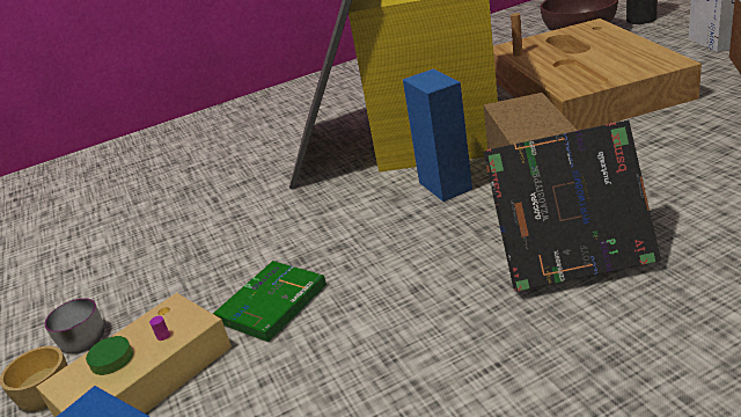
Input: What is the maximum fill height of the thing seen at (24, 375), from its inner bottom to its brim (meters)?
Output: 0.015
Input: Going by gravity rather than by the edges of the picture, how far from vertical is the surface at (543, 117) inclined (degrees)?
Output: 90
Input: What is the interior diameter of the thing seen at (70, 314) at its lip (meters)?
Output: 0.031
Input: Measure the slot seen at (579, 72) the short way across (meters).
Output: 0.023
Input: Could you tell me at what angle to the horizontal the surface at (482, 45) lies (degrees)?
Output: 90
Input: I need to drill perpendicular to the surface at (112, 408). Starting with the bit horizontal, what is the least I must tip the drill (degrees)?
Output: 90
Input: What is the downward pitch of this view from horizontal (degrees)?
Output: 31
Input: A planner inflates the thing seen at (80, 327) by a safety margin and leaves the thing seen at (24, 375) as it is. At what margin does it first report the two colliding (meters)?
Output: 0.012
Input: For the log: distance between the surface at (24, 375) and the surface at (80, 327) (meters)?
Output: 0.042
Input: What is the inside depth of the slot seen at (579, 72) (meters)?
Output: 0.005
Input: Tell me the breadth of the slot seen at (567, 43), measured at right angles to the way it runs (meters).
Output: 0.026
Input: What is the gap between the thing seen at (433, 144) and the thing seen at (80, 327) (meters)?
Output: 0.258
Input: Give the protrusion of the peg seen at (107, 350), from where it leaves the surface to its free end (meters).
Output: 0.007
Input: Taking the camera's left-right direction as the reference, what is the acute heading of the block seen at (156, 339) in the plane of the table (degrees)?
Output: 47
